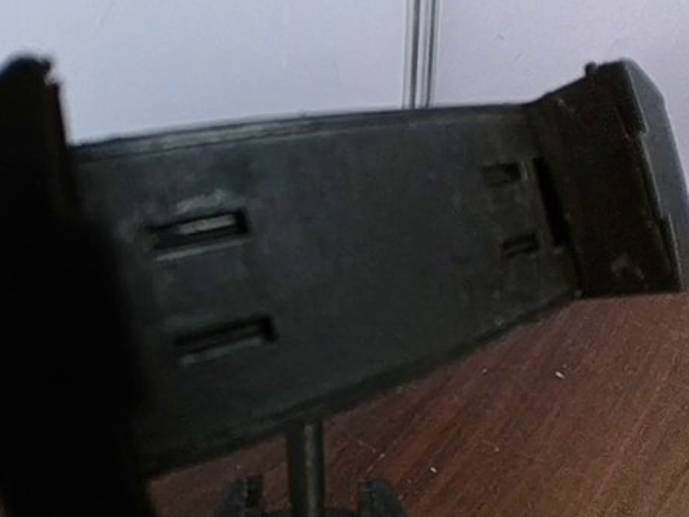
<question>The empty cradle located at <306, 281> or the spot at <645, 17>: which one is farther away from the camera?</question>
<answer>spot at <645, 17></answer>
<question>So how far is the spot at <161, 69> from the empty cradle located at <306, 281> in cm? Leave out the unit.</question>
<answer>40.4</answer>
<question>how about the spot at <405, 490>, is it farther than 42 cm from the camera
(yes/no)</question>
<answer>No.</answer>
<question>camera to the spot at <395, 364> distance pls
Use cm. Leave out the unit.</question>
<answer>5.1</answer>
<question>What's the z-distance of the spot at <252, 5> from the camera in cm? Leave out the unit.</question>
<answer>42.5</answer>
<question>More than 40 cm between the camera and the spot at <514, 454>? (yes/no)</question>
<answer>No.</answer>
